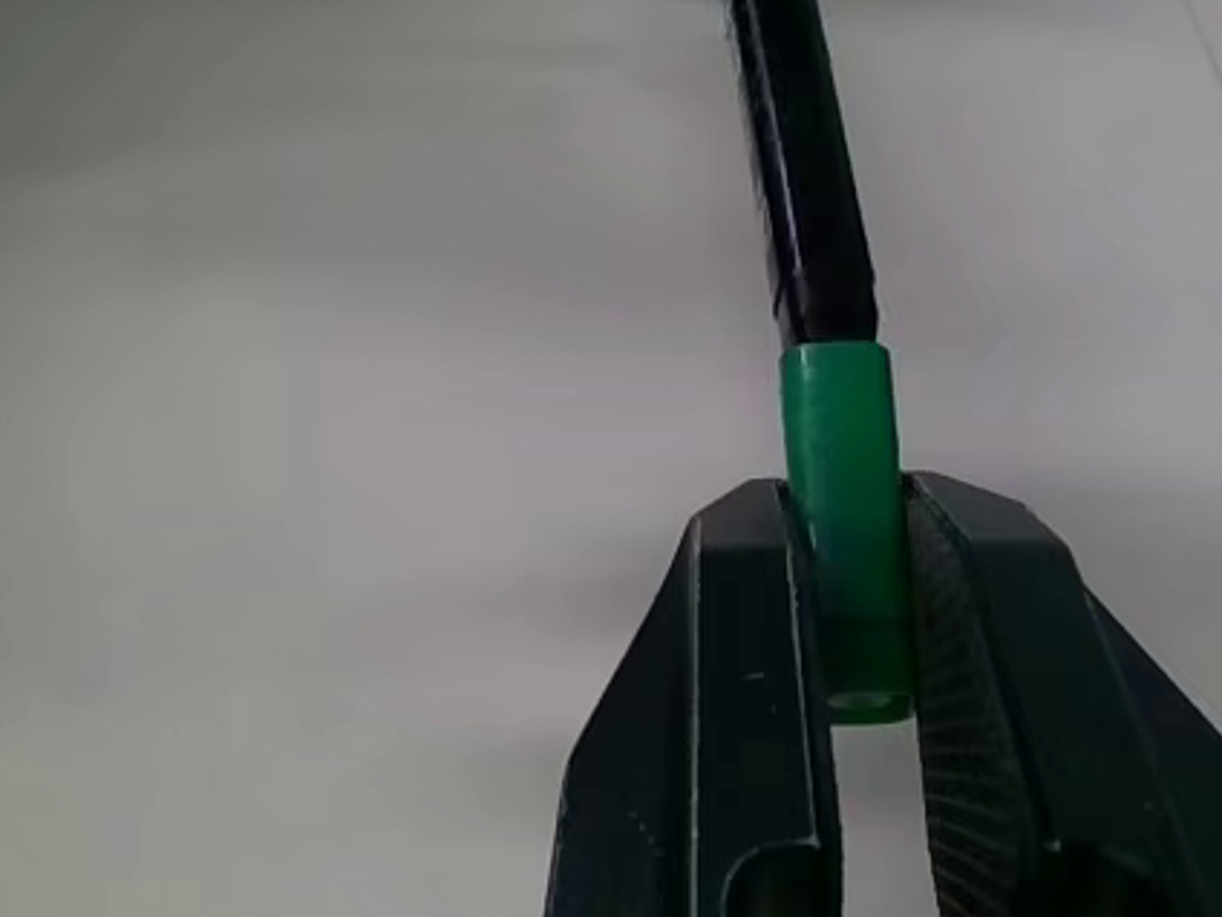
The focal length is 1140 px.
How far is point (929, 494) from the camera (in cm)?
9.0
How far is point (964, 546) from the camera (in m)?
0.08
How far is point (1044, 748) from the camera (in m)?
0.06
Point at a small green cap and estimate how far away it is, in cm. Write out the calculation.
Location: (834, 448)
Edges: (833, 344), (864, 721)
Apparent size = sqrt((864 - 833)^2 + (721 - 344)^2) = 378 px
Physical size: about 3.2 cm
Distance from the camera = focal length * physical size / apparent size = 1140 * 3.2 / 378 = 9.7 cm
